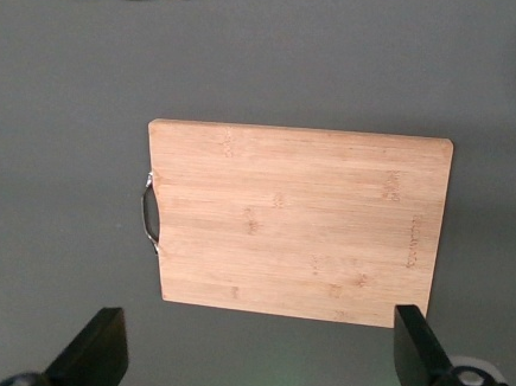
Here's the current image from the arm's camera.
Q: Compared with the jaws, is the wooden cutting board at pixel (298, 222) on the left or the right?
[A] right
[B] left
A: [A] right
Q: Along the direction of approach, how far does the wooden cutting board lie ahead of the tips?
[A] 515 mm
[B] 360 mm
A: [B] 360 mm
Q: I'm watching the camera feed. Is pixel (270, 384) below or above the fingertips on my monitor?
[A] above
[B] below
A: [B] below
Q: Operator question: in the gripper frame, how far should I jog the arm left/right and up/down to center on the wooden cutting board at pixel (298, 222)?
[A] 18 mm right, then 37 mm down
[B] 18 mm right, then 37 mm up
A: [A] 18 mm right, then 37 mm down
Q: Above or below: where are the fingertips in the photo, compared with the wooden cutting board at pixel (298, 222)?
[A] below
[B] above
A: [A] below
